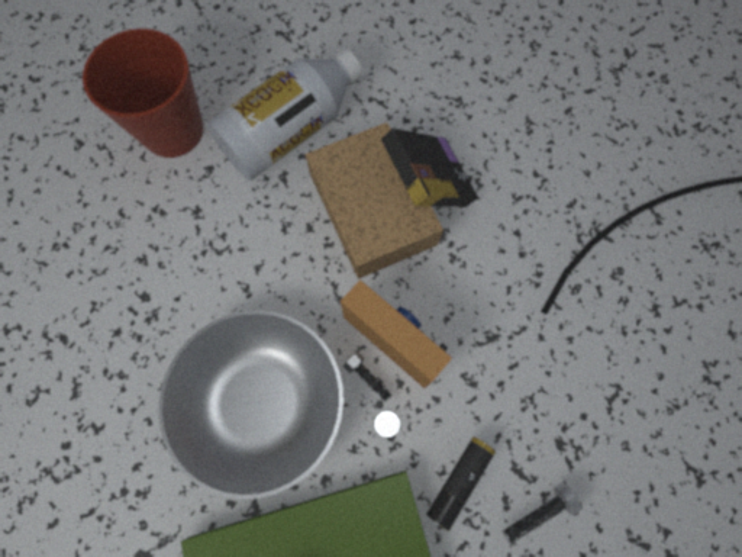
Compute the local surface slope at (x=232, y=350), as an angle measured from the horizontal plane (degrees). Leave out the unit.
36
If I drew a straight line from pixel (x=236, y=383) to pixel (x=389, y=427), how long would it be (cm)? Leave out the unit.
13.1
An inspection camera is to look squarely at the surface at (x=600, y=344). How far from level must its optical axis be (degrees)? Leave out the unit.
90
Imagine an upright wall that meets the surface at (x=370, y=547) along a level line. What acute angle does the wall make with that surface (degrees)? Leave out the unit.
90
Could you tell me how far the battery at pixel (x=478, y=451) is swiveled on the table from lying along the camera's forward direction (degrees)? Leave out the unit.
34
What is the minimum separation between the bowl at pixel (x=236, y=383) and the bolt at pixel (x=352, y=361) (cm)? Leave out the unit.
1.6
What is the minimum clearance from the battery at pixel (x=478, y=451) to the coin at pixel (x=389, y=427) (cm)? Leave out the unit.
5.2
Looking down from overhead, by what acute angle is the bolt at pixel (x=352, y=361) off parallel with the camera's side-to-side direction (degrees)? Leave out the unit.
46
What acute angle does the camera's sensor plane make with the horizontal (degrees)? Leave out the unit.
17
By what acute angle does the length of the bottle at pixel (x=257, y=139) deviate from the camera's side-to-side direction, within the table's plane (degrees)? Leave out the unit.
41
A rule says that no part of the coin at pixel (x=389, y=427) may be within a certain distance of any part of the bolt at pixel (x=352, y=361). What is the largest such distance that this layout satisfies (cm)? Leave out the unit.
0.8
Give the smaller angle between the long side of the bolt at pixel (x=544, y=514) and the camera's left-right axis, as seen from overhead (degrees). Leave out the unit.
29
